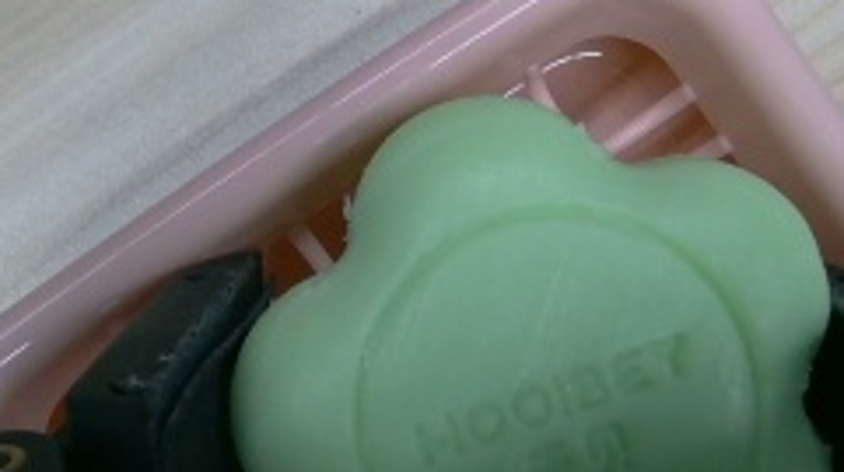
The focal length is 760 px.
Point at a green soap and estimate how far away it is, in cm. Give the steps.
Position in the image: (520, 421)
Edge pixels: (236, 386), (803, 386)
Size in the image = 803 - 236 = 567 px
Real size: about 5.6 cm
Depth = focal length * real size / size in the image = 760 * 5.6 / 567 = 7.5 cm
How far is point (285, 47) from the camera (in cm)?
12.5
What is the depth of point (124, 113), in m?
0.12
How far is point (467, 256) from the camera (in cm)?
7.0
